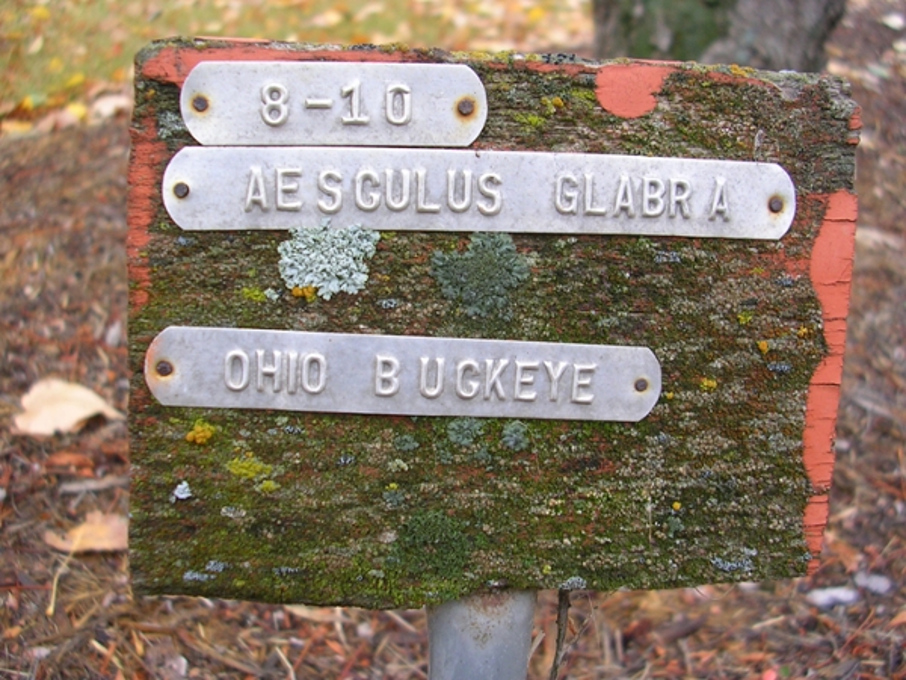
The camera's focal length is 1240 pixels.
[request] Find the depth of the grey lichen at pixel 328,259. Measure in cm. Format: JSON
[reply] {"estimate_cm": 32.7}
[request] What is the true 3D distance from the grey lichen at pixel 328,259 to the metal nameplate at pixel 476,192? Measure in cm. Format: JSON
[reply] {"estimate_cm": 4.3}
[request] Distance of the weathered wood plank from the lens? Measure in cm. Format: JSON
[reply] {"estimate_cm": 33.4}
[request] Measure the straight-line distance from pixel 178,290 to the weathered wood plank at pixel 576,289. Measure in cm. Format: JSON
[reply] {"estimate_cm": 10.6}
